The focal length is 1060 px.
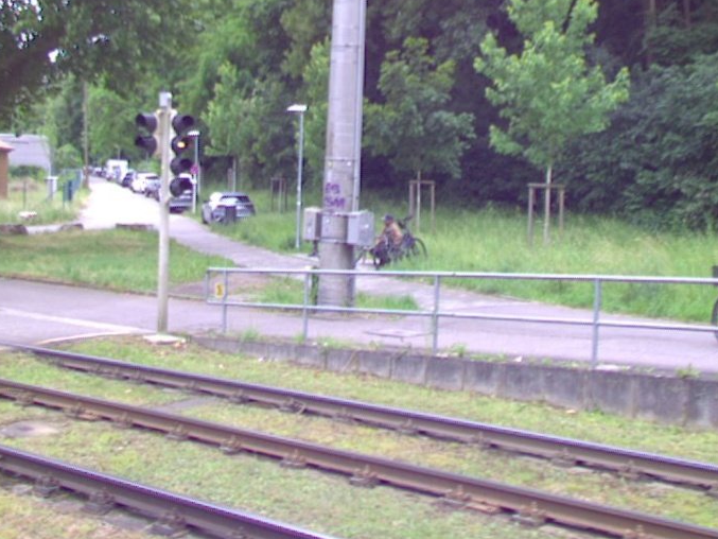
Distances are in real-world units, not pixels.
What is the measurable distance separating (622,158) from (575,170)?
2484 millimetres

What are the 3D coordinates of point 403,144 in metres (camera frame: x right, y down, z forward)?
(1.34, -3.63, 31.70)

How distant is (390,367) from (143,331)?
4.07 m

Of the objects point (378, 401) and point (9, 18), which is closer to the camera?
point (378, 401)

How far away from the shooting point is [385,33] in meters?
47.8

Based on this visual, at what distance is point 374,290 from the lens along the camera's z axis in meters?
19.0

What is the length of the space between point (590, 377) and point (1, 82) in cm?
2452

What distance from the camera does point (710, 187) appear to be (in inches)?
1236

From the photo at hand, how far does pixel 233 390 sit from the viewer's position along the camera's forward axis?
36.4ft

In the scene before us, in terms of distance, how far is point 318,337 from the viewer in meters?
13.0

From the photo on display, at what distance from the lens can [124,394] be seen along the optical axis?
11074 millimetres

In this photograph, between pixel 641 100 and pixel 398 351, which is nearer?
pixel 398 351

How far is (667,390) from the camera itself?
9926 mm

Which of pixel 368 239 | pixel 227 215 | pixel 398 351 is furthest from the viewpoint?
pixel 227 215

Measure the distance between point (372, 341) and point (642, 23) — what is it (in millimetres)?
33459

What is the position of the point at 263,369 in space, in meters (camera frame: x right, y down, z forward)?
(-1.11, 1.13, 12.33)

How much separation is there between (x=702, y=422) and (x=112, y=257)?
18.4m

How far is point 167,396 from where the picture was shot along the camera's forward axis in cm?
1098

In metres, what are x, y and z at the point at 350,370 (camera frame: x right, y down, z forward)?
(-0.11, 1.14, 12.33)

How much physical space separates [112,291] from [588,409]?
37.7 ft

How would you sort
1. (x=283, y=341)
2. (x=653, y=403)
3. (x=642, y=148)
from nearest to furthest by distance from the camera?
(x=653, y=403)
(x=283, y=341)
(x=642, y=148)

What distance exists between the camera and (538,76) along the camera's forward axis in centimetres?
2323

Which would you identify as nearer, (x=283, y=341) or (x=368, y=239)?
(x=283, y=341)
